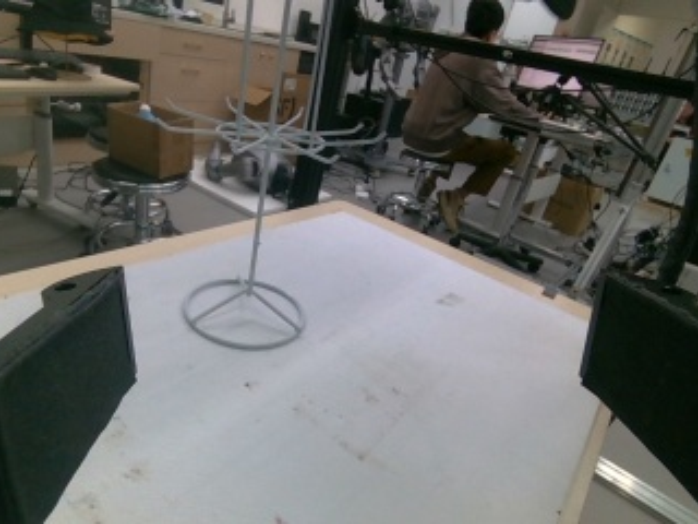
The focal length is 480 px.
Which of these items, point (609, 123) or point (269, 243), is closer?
point (269, 243)

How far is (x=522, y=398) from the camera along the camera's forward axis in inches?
20.30

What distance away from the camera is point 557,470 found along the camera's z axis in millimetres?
430

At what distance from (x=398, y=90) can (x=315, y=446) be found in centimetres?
403.4

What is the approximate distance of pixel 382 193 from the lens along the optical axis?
352.7 centimetres

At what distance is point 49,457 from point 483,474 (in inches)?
15.88

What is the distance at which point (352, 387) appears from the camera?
18.12 inches

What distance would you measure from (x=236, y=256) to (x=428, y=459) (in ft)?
1.24

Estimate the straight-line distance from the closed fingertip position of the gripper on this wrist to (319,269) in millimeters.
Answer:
566

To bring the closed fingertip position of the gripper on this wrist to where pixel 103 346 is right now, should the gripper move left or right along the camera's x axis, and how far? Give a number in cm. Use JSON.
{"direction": "left", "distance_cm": 4.0}

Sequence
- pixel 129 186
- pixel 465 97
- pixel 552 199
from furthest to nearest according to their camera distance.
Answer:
pixel 552 199, pixel 465 97, pixel 129 186

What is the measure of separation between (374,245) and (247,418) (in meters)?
0.47

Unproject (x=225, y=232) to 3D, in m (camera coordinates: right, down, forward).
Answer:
(-0.190, -0.045, 0.714)

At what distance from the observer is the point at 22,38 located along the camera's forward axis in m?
1.79

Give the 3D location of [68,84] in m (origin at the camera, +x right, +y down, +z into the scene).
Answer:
(-0.937, -0.595, 1.502)

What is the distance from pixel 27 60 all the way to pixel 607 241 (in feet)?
9.13

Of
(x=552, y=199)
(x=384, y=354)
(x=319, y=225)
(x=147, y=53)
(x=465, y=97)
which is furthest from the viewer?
(x=552, y=199)

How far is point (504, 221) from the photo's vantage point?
3066 mm

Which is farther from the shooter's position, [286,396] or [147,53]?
[147,53]

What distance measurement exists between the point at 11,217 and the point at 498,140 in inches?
101.84

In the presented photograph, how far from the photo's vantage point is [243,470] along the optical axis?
1.131 feet

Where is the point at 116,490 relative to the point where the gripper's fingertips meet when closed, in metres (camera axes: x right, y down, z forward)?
(-0.156, 0.146, 0.191)

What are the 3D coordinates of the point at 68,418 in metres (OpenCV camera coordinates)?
(-0.040, 0.022, 0.064)

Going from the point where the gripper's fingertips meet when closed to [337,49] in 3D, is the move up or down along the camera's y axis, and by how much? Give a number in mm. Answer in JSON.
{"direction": "up", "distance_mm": 645}

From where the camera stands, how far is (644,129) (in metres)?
2.49

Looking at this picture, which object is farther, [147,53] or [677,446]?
[147,53]

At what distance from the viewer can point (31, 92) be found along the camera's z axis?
4.347ft
